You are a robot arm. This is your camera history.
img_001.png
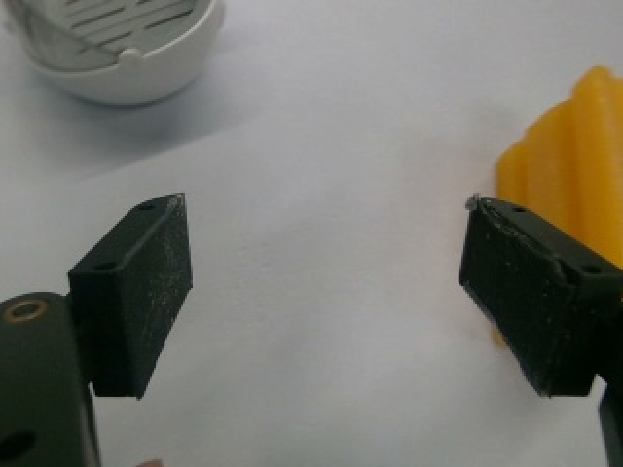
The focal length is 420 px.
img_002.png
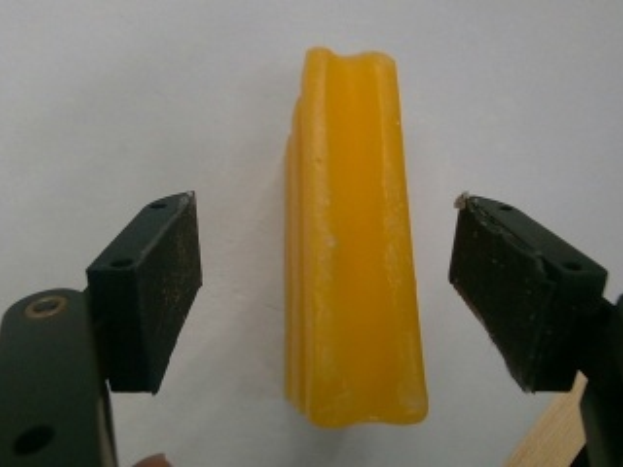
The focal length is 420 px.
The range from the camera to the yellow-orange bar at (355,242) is 11.3 cm.
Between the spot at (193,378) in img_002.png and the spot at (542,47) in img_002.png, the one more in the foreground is the spot at (193,378) in img_002.png.
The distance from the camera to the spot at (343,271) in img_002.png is 11.0 cm.
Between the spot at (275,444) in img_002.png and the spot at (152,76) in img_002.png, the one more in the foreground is the spot at (275,444) in img_002.png.
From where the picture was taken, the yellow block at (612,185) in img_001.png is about 14.9 cm away.
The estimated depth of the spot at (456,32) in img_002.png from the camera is 22.9 cm.
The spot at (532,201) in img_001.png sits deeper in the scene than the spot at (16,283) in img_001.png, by 3.1 cm.
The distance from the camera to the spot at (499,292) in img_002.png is 9.0 cm.
